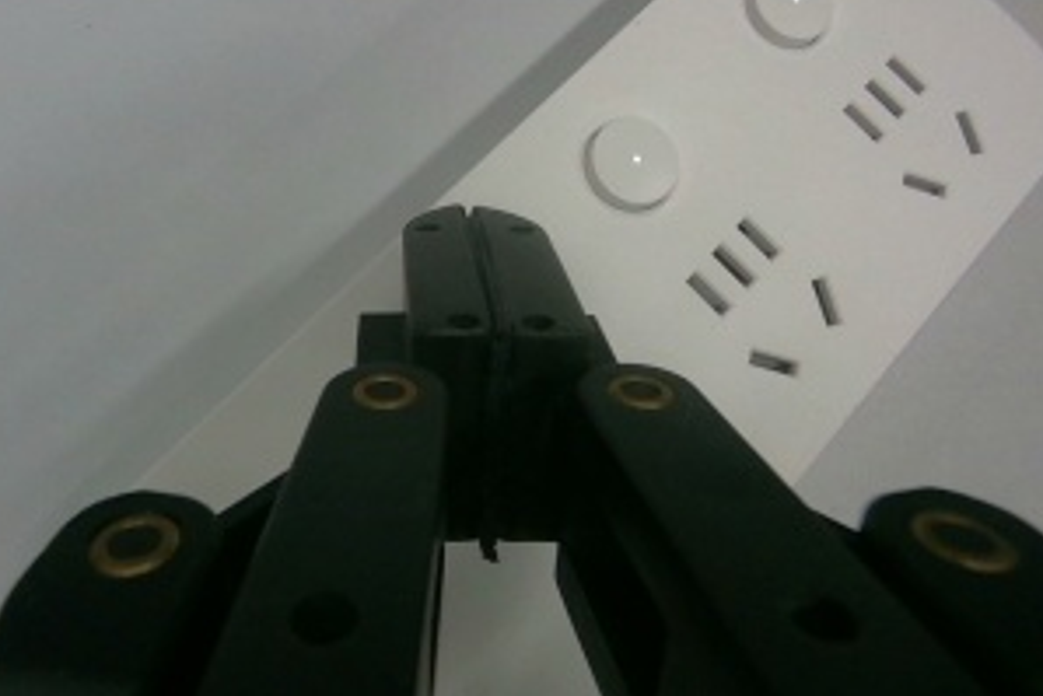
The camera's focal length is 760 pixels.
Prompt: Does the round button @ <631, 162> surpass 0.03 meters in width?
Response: No

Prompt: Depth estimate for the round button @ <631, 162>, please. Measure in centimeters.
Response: Roughly 12.0 centimeters

